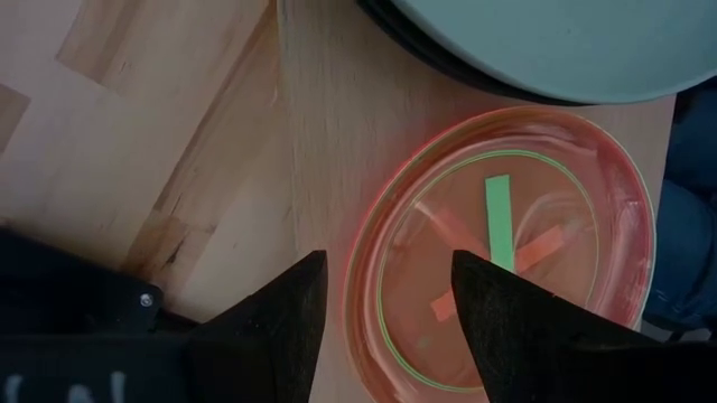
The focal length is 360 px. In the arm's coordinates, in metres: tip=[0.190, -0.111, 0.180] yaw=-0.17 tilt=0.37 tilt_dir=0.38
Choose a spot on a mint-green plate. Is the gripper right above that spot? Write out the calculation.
Mint-green plate: pixel (580, 50)
Going straight down, the gripper lands at: (351, 235)
Offset right in the picture ≈ 0.063 m
Offset up in the picture ≈ 0.067 m
Picture right, in the arm's axes = (cos(yaw), sin(yaw)) = (cos(-0.17), sin(-0.17)) = (0.986, -0.169)
Picture up, in the arm's axes = (-sin(yaw), cos(yaw)) = (0.169, 0.986)
Move = offset right * picture right + offset up * picture up = 0.063 * (0.986, -0.169) + 0.067 * (0.169, 0.986) = (0.073, 0.055) m
Goal = tip + move = (0.190, -0.111) + (0.073, 0.055) = (0.263, -0.056) m
Distance to move = sqrt(0.073^2 + 0.055^2) = 0.091 m
Lined up (within 0.02 m)? 0.091 >= 0.02, so no
